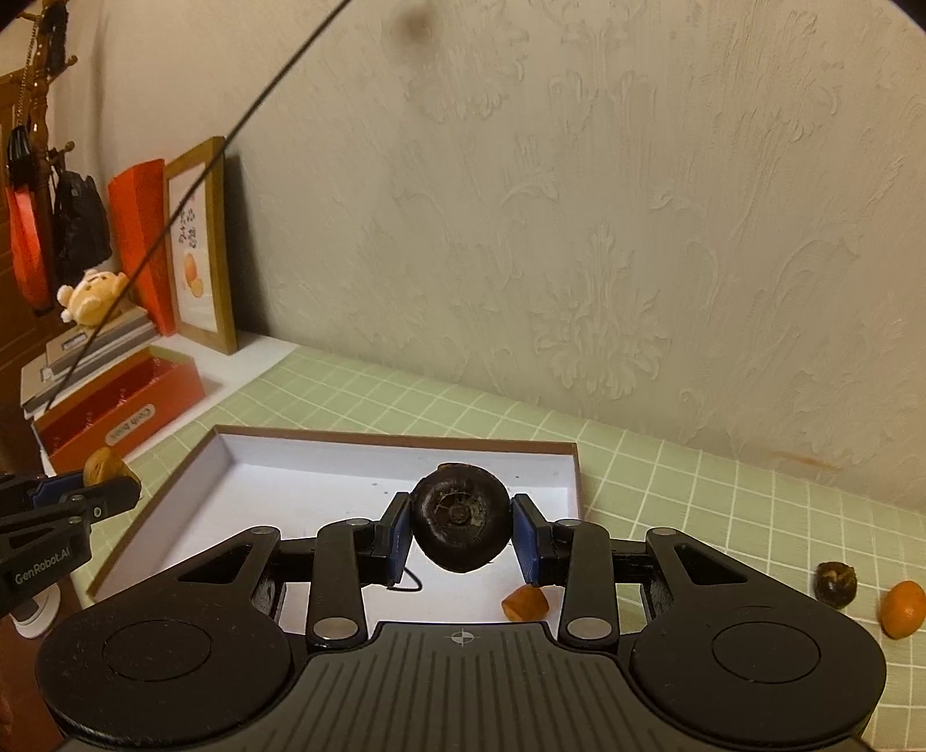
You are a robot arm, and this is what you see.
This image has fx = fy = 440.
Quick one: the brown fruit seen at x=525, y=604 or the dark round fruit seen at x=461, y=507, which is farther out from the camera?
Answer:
The more distant is the brown fruit.
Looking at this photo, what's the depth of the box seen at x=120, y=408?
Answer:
The box seen at x=120, y=408 sits about 39.7 centimeters away.
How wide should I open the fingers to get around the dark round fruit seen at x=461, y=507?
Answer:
Approximately 3.3 centimeters.
